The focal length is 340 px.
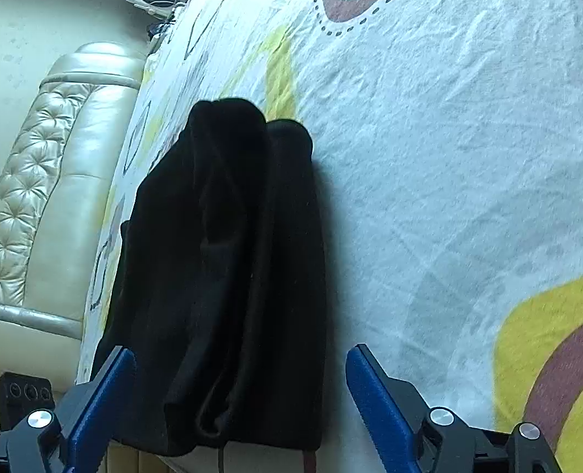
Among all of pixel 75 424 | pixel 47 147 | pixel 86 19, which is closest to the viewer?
pixel 75 424

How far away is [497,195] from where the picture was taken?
0.094 meters

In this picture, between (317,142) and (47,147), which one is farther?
(47,147)

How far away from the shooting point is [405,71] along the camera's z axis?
13.6 centimetres

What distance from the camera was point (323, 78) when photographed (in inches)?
7.46

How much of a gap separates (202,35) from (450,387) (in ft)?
2.301

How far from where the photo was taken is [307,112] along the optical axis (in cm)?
19.5

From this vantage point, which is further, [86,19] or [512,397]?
[86,19]

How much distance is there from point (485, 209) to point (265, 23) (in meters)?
0.306

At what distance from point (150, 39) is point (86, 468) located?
2.070m

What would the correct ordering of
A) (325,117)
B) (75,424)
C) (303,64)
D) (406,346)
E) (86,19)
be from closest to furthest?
(75,424) → (406,346) → (325,117) → (303,64) → (86,19)

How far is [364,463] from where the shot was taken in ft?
0.337

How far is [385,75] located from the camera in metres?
0.148

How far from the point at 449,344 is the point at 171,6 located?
8.880ft

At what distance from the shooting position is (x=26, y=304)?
2.910 feet

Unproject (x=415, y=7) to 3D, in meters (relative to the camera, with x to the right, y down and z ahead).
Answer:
(0.067, -0.115, 0.132)

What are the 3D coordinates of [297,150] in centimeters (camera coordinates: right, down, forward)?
(0.3, -4.1, 15.5)

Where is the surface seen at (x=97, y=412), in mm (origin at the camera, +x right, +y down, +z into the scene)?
(-52, 48, 71)

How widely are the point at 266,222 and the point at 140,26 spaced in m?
2.599

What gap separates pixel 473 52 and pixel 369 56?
0.067 m

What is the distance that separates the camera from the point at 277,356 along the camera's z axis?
12.1cm

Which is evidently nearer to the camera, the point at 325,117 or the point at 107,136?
the point at 325,117

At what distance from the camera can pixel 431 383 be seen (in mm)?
96
